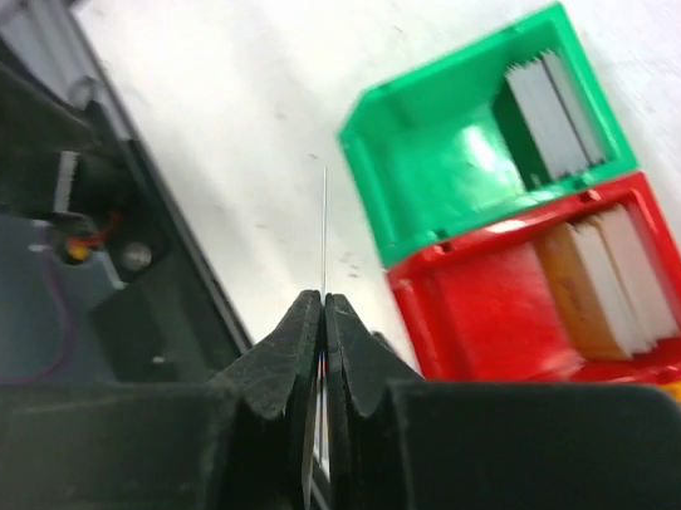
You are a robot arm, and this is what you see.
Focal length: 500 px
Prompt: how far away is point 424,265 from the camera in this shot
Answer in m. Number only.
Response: 0.339

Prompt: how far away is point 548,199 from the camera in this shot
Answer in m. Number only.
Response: 0.310

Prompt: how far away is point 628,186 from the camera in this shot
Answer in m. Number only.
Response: 0.293

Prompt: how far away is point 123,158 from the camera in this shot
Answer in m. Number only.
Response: 0.509

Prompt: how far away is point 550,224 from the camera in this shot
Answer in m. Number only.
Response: 0.324

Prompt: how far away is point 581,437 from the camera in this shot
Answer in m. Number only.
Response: 0.032

